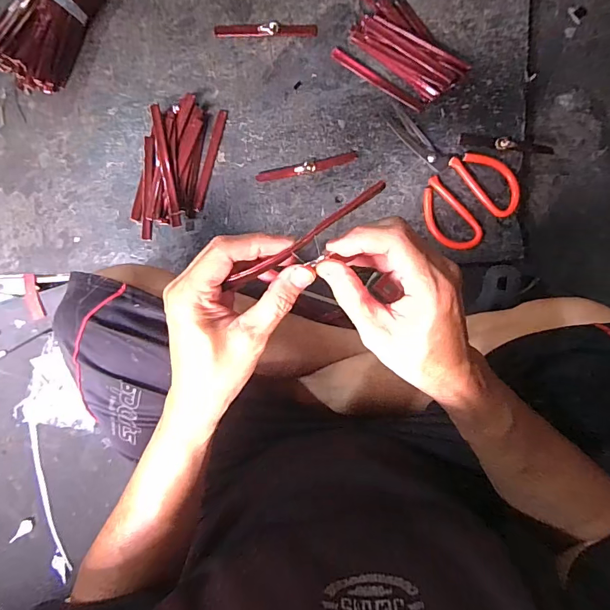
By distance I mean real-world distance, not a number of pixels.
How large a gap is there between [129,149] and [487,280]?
53.6 centimetres

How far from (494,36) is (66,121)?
2.010 ft

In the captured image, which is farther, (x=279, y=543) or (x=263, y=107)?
(x=263, y=107)

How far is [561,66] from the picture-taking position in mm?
568

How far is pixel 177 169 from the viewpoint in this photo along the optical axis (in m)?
0.57

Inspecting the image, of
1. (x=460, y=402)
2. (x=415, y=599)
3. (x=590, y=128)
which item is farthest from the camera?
(x=590, y=128)

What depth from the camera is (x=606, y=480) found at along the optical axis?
1.094 feet

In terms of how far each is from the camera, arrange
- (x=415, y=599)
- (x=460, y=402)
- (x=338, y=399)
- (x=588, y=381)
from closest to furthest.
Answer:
(x=415, y=599), (x=460, y=402), (x=588, y=381), (x=338, y=399)

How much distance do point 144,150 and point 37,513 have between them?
55.8 centimetres

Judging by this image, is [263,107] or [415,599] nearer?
[415,599]

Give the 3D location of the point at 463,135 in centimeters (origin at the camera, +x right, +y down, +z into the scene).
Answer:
(21.8, -23.3, 56.1)

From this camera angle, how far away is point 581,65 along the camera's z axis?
56.8cm

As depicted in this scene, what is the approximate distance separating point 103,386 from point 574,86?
71.5cm

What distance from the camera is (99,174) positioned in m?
0.60

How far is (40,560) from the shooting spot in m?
0.61

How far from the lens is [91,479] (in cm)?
60.7

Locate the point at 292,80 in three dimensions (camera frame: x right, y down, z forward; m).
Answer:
(-0.018, -0.317, 0.577)

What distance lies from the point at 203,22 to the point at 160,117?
0.495 feet

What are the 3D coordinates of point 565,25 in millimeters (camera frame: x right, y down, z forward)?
(363, -388, 568)

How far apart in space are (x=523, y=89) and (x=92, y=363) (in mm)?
628

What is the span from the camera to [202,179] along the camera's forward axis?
58.7 cm

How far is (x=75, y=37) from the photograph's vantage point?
57.1 centimetres

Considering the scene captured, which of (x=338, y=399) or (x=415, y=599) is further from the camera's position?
(x=338, y=399)
